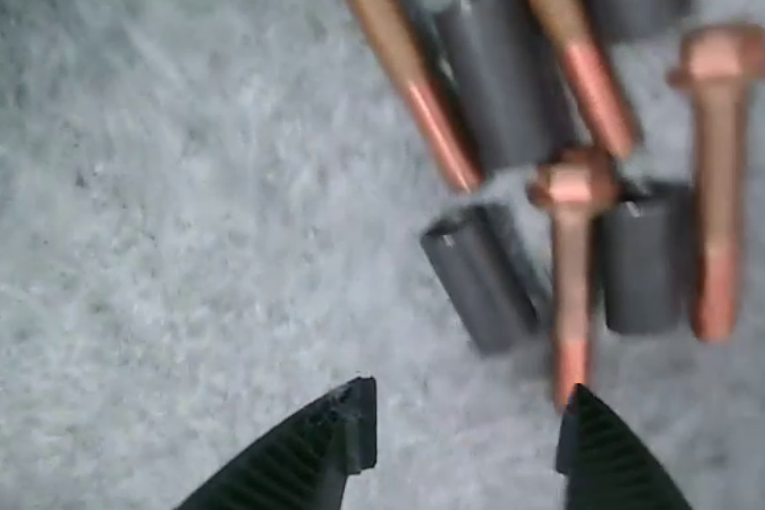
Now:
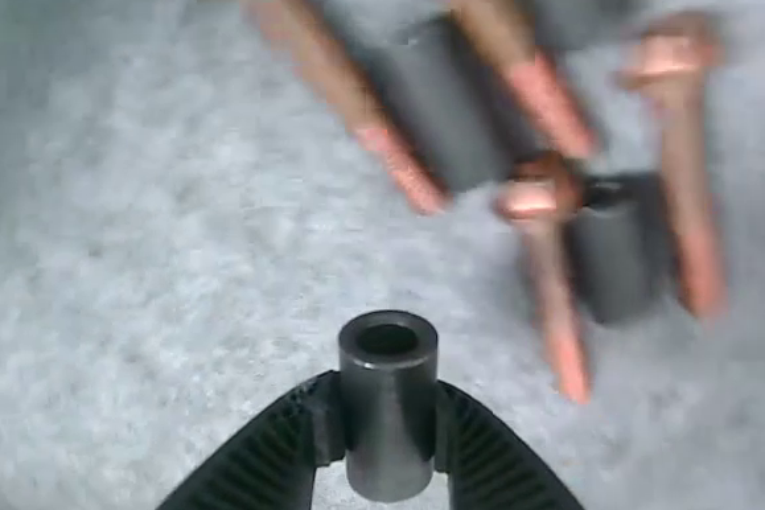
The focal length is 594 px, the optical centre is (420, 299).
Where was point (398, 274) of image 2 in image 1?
[409, 254]
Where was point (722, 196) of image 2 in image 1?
[748, 217]
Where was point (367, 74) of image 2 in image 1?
[421, 36]
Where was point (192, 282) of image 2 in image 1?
[191, 234]
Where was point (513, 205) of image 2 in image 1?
[548, 190]
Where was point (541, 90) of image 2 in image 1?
[595, 75]
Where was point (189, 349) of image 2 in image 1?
[170, 308]
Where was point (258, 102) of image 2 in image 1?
[296, 47]
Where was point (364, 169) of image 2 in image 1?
[394, 136]
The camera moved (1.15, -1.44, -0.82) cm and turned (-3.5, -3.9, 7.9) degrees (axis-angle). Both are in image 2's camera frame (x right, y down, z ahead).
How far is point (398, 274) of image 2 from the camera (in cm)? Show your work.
Same point in image 1: (409, 254)
Lens distortion: small
With the camera's turn undone = (409, 254) rotated by (3.5, 3.9, -7.9) degrees = (441, 217)
Shift in y = 217 - 274 = -57 px
Pixels from centre = 217 - 299 = -82 px
Depth = (focal length · move down - pixels from centre · move ahead) / shift = (594 · (-1.44) - (-82) · (-0.82)) / (-57) = (-855.36 - 67.24) / (-57) = -922.6 / (-57) = 16.2 cm
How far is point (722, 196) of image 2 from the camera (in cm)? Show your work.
Same point in image 1: (748, 217)
Lens distortion: small
With the camera's turn undone = (748, 217) rotated by (3.5, 3.9, -7.9) degrees = (790, 126)
Shift in y = 126 - 196 = -70 px
Pixels from centre = 126 - 299 = -173 px
Depth = (focal length · move down - pixels from centre · move ahead) / shift = (594 · (-1.44) - (-173) · (-0.82)) / (-70) = (-855.36 - 141.86) / (-70) = -997.22 / (-70) = 14.2 cm
